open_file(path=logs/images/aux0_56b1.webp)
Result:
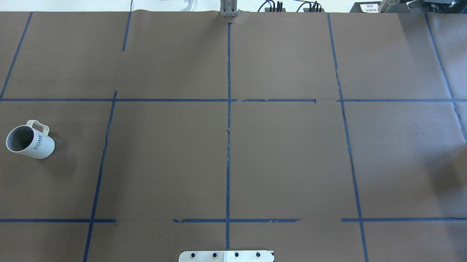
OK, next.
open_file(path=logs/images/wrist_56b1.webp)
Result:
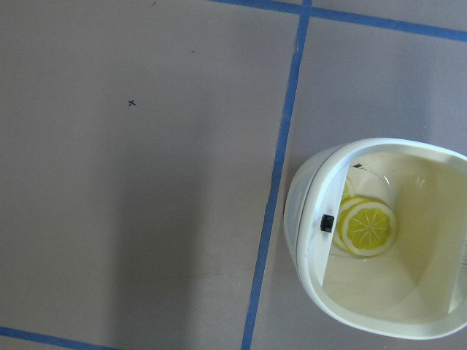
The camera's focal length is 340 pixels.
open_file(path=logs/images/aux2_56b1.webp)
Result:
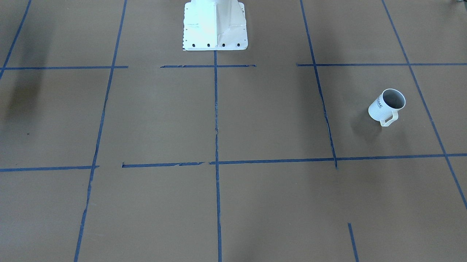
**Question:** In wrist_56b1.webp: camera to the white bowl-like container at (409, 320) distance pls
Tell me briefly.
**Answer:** 0.25 m from the camera.

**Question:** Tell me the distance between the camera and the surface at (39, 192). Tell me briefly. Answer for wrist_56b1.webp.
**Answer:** About 0.37 m.

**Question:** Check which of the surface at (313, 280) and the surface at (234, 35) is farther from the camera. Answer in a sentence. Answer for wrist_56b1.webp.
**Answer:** The more distant is the surface at (234, 35).

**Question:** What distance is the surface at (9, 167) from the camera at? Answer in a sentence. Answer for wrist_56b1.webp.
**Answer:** It's about 0.37 m away.

